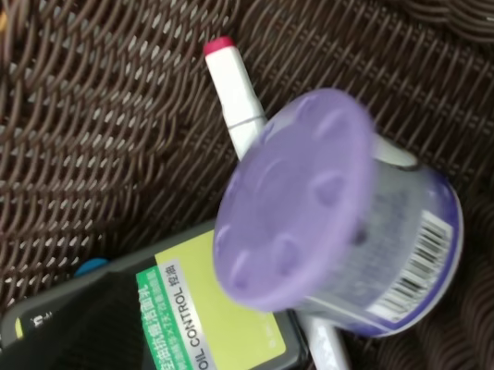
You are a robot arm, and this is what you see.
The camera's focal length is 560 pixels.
Question: Find: distance between gripper tips and the jar located at (389, 250).
Answer: 2.6 cm.

Question: Left of the end effector or right of it, where's the dark bottle located at (199, 315)?
Answer: Left.

Question: To center the white marker located at (236, 106) on the gripper's axis, what sideways and vertical motion is required?
Answer: Left 2.8 cm; up 0.7 cm.

Question: How far ahead along the tool axis is the white marker located at (236, 106) from the TCP?
Answer: 10.5 cm.

Question: wrist view, how much up or down to line the jaws with the dark bottle located at (199, 315)?
Answer: Down 4.7 cm.

Question: From this vantage point, how far off is the dark bottle located at (199, 315)?
Answer: 18.7 cm.

